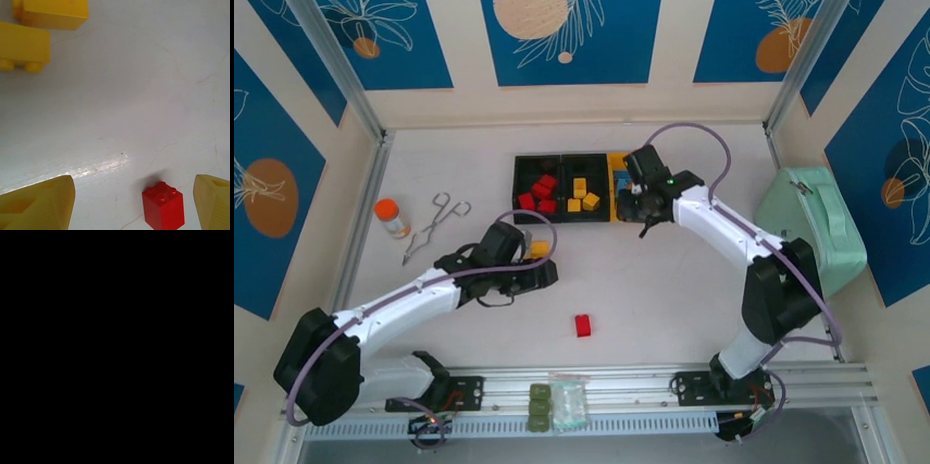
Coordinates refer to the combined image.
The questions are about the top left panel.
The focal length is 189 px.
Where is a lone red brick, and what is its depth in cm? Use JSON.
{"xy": [164, 218], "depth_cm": 18.6}
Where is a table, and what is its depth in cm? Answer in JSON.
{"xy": [168, 96], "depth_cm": 21.4}
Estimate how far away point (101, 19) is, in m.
0.162
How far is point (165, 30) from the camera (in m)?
0.200
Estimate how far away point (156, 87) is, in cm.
20.3
